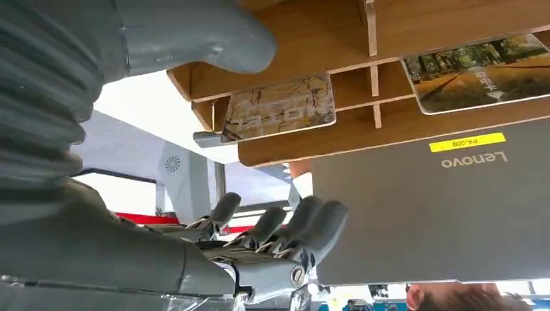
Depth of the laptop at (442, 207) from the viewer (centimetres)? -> 29.3 cm
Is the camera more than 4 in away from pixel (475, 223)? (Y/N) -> Y
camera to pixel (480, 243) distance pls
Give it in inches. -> 10.5 in
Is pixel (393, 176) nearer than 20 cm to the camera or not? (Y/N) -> N
